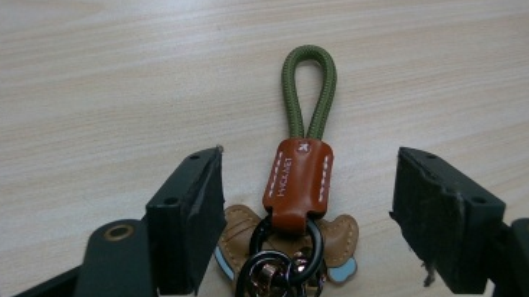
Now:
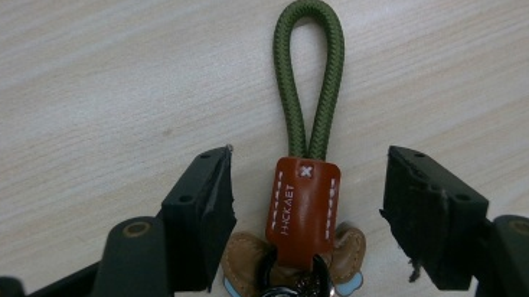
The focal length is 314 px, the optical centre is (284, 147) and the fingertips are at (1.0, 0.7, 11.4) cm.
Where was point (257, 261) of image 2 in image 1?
[251, 232]
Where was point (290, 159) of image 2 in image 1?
[290, 140]
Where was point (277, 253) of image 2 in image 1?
[272, 214]
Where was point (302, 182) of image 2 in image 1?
[300, 154]
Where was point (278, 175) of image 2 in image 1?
[278, 155]
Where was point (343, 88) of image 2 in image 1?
[337, 105]
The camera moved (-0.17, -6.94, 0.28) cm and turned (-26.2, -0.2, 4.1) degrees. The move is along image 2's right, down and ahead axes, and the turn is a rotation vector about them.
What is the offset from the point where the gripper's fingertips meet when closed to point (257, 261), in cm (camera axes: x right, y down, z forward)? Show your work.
In image 1: (251, 232)
Lens distortion: small
With the camera's turn undone = (251, 232) rotated by (26.2, 0.2, -4.1) degrees = (254, 88)
Shift in y = 88 − 261 = -173 px
Pixels from centre = 88 − 147 = -59 px
Depth = (focal length × move down − pixels from centre × move ahead) / shift = (314 × (-6.94) − (-59) × 0.28) / (-173) = (-2179.16 − (-16.52)) / (-173) = -2162.64 / (-173) = 12.5 cm
Right of the camera = (x − centre x) × depth / focal length = (257 − 284) × 12.5 / 314 = -1.1 cm
Down from the camera = (y − centre y) × depth / focal length = (261 − 147) × 12.5 / 314 = 4.5 cm
Offset = (right, down, depth) − fingertips = (-1.1, 4.5, 12.5) − (1.0, 0.7, 11.4) = (-2.1, 3.8, 1.1) cm
Between the fingers? no
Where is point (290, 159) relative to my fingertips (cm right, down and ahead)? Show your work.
In image 1: (290, 140)
Lens distortion: small
With the camera's turn undone = (290, 140) rotated by (26.2, 0.2, -4.1) degrees = (286, -17)
Shift in y = -17 − 159 = -176 px
Pixels from centre = -17 − 147 = -164 px
Depth = (focal length × move down − pixels from centre × move ahead) / shift = (314 × (-6.94) − (-164) × 0.28) / (-176) = (-2179.16 − (-45.92)) / (-176) = -2133.24 / (-176) = 12.1 cm
Right of the camera = (x − centre x) × depth / focal length = (290 − 284) × 12.1 / 314 = 0.2 cm
Down from the camera = (y − centre y) × depth / focal length = (159 − 147) × 12.1 / 314 = 0.5 cm
Offset = (right, down, depth) − fingertips = (0.2, 0.5, 12.1) − (1.0, 0.7, 11.4) = (-0.8, -0.2, 0.7) cm
Between the fingers? maybe
